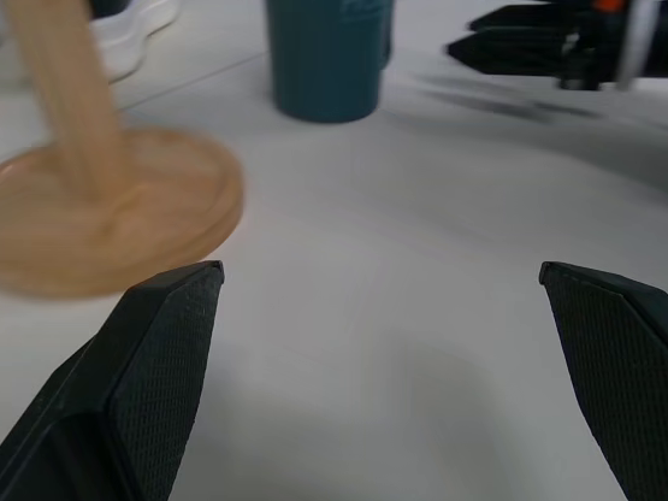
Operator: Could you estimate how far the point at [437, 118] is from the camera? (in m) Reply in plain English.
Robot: In this image, the depth of the point at [437, 118] is roughly 0.313 m.
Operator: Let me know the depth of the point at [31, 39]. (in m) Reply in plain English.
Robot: The depth of the point at [31, 39] is 0.171 m.
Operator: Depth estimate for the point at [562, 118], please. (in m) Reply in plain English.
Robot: Relative to the camera, the point at [562, 118] sits at a depth of 0.316 m.
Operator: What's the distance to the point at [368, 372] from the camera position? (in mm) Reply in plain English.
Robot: The point at [368, 372] sits 157 mm from the camera.
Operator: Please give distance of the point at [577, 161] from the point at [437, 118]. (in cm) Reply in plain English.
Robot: Measured point to point, the point at [577, 161] and the point at [437, 118] are 9.1 cm apart.
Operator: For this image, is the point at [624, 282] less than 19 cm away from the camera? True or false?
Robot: True.
